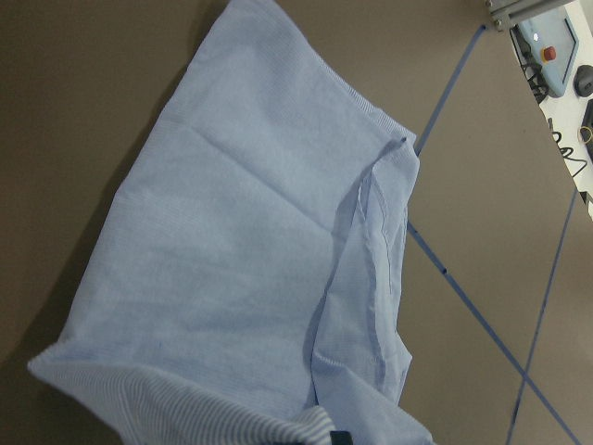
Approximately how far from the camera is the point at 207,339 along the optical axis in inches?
12.80

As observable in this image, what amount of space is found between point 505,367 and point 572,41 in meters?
0.88

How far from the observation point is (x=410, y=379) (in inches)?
19.20

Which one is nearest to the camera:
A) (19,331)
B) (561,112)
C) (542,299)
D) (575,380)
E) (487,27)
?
(19,331)

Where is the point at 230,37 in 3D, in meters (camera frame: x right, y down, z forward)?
(-0.054, -0.152, 0.349)

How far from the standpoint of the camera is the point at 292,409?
0.37 metres

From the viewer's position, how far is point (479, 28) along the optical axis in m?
0.63

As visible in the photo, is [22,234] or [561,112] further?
[561,112]

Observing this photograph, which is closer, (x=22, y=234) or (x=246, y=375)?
(x=22, y=234)

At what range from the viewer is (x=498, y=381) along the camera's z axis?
1.997 ft

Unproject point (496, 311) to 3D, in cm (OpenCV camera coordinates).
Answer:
(28.5, 12.4, 61.6)

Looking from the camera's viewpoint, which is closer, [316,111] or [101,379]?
[101,379]

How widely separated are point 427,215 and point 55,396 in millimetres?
419

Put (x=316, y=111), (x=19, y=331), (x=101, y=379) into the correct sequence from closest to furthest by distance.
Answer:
(x=101, y=379), (x=19, y=331), (x=316, y=111)

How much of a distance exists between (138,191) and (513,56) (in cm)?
65.4

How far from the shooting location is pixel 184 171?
1.044 ft

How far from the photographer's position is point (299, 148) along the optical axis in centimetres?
38.9

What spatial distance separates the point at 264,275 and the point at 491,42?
21.14 inches

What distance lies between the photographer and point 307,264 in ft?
1.26

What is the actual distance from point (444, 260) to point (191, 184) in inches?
13.85

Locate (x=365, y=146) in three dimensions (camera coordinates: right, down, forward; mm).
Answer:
(71, -82, 448)

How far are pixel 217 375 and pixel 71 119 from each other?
0.21 metres

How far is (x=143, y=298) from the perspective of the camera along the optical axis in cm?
29.9
